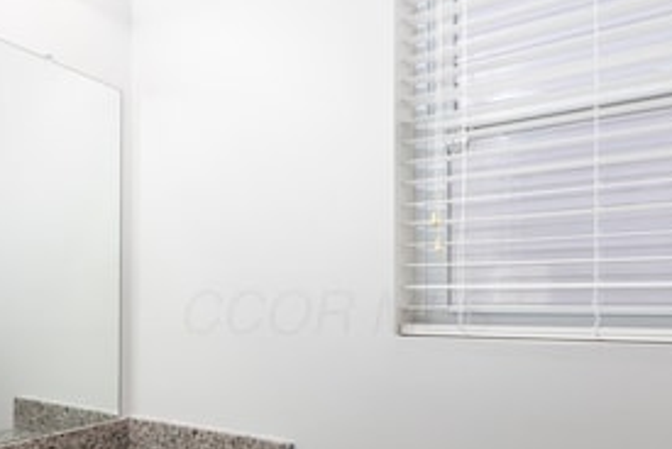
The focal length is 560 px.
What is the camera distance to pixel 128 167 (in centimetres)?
161

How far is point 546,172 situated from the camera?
113 centimetres

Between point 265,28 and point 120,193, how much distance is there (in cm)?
61

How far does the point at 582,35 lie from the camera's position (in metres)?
1.12

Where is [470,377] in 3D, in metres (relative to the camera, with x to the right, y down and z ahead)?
(0.26, 0.31, 1.05)

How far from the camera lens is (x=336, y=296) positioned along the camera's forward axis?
4.03ft

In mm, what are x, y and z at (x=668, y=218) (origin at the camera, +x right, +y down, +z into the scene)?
(596, -1, 1007)

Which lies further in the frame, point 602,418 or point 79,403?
point 79,403

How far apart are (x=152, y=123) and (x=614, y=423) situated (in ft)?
4.38

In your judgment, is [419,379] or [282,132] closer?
[419,379]

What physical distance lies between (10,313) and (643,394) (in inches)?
55.0

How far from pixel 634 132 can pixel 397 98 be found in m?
0.46

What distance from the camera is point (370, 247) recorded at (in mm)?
1203

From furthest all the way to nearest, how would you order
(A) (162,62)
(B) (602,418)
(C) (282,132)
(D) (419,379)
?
(A) (162,62)
(C) (282,132)
(D) (419,379)
(B) (602,418)

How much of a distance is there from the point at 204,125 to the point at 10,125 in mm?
452

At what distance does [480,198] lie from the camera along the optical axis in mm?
1187

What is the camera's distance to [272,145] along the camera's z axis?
4.45 feet

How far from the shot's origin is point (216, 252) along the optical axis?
1.42 meters

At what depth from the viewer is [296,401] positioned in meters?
1.24

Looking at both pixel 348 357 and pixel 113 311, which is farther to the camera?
pixel 113 311

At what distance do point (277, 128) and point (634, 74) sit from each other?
0.74 meters

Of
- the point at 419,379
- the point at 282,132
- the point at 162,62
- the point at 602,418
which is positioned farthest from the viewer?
the point at 162,62

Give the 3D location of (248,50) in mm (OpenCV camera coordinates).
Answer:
(-211, -402, 1426)
